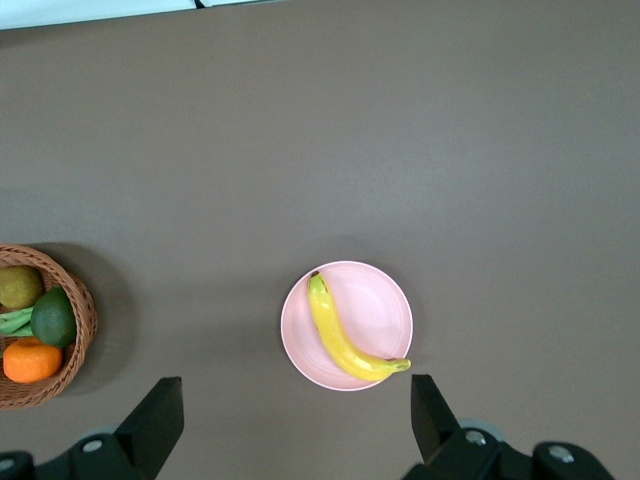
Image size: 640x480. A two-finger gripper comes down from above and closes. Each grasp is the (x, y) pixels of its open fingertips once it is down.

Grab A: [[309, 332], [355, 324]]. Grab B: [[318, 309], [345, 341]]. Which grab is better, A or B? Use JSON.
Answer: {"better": "A", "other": "too_narrow"}

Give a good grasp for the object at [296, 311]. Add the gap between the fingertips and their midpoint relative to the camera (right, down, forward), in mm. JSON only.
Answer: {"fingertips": [[310, 325], [352, 325]], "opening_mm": 64, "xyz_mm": [14, 128, 591]}

